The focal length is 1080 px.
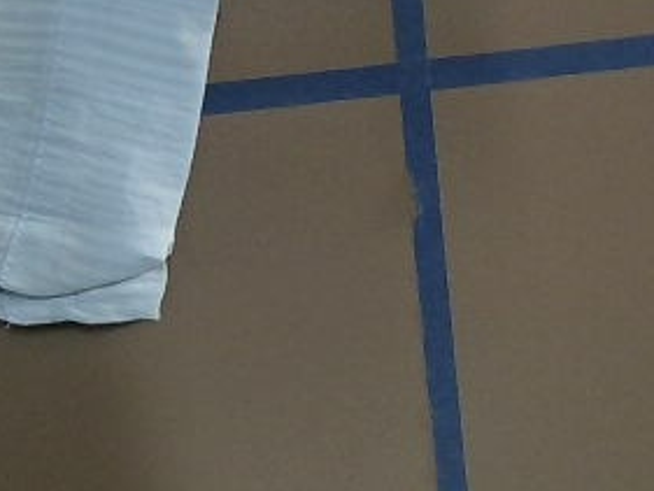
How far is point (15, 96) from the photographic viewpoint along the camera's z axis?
34.3 cm

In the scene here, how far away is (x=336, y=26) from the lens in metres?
0.351

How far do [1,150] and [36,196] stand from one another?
19mm

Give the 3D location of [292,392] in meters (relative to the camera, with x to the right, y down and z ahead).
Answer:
(-0.011, 0.048, 0.350)

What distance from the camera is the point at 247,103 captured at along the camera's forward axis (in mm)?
350

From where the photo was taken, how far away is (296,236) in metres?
0.351

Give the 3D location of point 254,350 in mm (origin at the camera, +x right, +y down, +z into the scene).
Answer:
(-24, 34, 350)

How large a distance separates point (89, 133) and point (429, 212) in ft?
0.369

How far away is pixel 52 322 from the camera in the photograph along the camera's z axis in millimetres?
340

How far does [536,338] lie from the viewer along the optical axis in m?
0.355

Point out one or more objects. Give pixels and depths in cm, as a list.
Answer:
- cuff (112, 117): 34.4 cm

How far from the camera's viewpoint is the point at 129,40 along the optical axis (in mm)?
344

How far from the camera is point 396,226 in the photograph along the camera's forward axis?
352 mm

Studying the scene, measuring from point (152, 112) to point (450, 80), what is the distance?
0.096m

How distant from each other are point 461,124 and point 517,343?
7.3 cm
